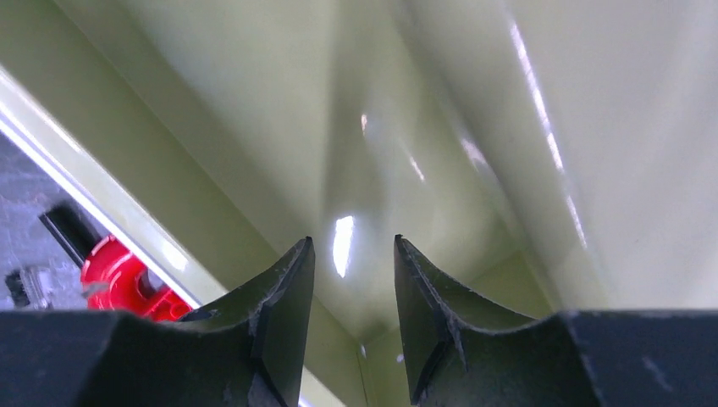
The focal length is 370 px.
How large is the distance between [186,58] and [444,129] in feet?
0.428

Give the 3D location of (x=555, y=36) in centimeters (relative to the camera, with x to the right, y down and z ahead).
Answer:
(9.2, -7.8, 16.9)

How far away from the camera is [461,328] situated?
6.1 centimetres

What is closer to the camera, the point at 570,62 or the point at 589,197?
the point at 570,62

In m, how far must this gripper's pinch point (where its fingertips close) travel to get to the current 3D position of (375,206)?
0.061

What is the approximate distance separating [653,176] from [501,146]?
7.9cm

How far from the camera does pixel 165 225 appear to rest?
127 mm

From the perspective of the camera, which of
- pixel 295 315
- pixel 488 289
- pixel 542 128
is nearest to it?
pixel 295 315

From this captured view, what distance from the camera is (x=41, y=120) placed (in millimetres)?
106

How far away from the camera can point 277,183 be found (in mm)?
189

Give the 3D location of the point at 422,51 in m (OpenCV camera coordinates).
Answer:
(0.032, -0.077, 0.183)

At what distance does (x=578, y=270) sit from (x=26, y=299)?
13.53 inches

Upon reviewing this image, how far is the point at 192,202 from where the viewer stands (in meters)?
0.152

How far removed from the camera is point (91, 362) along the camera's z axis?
31 millimetres

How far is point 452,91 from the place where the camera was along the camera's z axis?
0.189 meters

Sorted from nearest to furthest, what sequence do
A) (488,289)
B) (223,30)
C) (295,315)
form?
(295,315) → (223,30) → (488,289)

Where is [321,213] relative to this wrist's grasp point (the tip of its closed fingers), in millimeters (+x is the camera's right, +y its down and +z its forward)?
(-18, -12, 51)

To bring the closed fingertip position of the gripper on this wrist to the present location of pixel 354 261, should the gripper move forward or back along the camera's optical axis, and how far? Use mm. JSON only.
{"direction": "forward", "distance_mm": 62}

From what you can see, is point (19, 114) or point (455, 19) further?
point (455, 19)

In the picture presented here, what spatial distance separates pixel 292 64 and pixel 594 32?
14.3 cm

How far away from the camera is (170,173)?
150 mm

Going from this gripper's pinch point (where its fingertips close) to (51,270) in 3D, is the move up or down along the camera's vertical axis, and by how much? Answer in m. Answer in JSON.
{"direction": "down", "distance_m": 0.026}

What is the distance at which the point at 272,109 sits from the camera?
0.180 meters

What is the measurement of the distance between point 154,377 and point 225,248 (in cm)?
12.2

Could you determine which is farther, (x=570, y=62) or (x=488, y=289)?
(x=488, y=289)

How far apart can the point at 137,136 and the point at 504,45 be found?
0.545ft

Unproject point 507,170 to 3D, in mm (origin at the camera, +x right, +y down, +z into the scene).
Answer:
(82, -19, 200)
